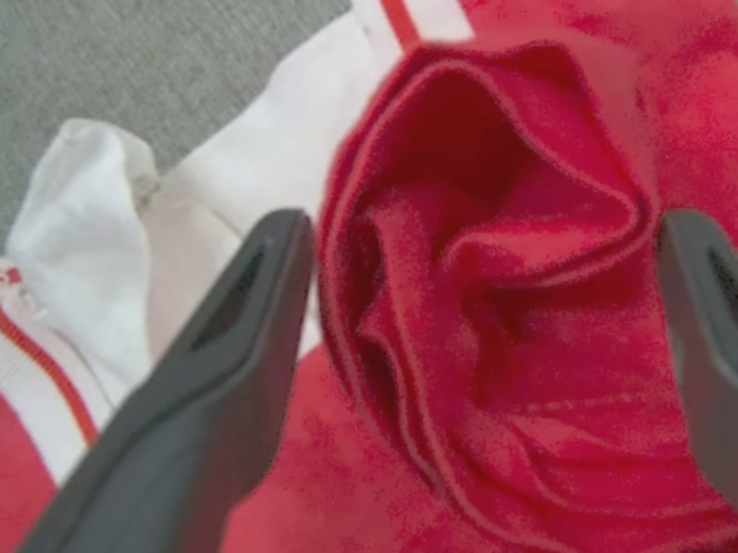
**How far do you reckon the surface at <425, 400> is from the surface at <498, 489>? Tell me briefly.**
1.7 cm or so.

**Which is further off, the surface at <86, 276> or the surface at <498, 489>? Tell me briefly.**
Probably the surface at <86, 276>.

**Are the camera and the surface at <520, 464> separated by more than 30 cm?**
no

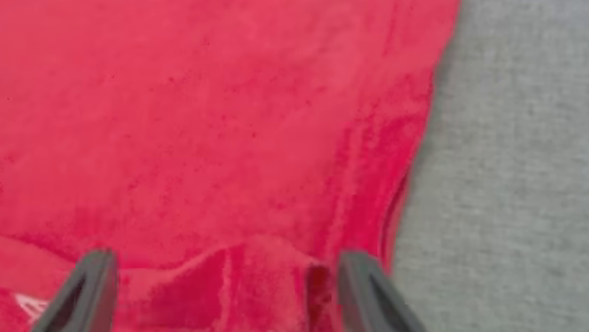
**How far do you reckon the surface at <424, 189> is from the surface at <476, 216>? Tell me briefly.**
1.4 cm or so.

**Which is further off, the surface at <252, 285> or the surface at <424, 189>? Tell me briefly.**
Probably the surface at <424, 189>.

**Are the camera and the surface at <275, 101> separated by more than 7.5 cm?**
yes

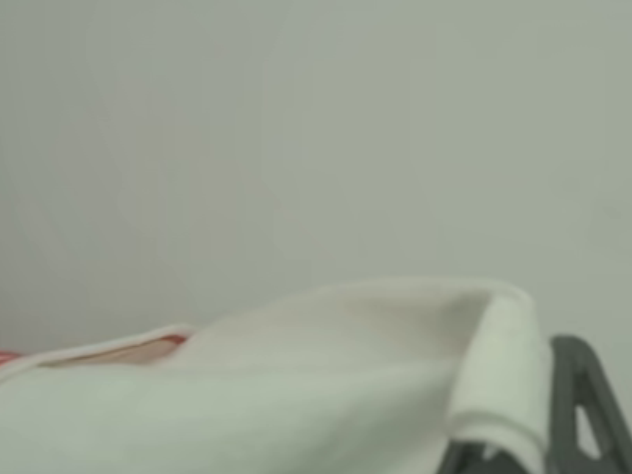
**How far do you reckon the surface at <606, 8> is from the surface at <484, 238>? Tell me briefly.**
9.8 cm or so.

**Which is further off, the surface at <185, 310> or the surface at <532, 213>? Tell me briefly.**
Probably the surface at <185, 310>.

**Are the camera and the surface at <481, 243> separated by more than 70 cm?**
no

